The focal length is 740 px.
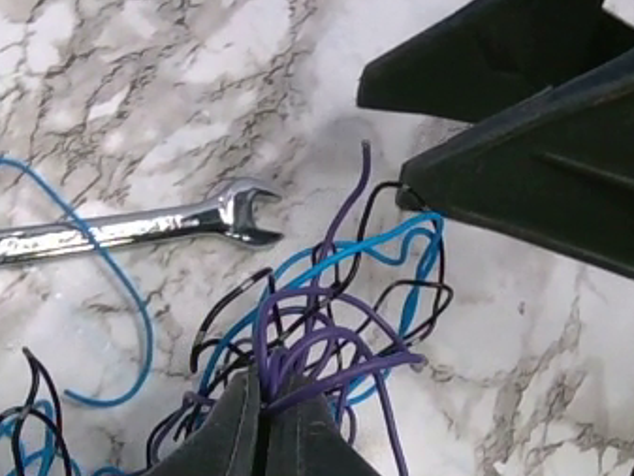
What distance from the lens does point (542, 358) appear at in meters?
0.37

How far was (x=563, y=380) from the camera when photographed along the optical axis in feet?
1.22

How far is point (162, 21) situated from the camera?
306mm

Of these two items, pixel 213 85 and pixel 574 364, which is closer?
pixel 213 85

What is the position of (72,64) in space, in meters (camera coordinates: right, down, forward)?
(-0.090, -0.064, 0.277)

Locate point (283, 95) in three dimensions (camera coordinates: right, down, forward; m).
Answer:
(-0.015, -0.062, 0.329)

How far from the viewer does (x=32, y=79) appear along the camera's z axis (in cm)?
26.6

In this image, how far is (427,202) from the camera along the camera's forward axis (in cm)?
20.0

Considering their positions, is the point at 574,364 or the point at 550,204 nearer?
the point at 550,204

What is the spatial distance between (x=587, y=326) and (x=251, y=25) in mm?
234

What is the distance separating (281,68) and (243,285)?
4.14 inches

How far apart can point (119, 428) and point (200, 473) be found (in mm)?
162

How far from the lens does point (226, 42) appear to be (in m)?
0.32

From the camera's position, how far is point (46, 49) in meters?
0.27

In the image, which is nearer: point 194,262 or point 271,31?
point 194,262

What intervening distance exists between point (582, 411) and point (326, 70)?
0.21 metres

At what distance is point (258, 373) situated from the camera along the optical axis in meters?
0.14

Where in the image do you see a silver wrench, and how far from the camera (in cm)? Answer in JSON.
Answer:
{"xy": [79, 238], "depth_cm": 25.2}
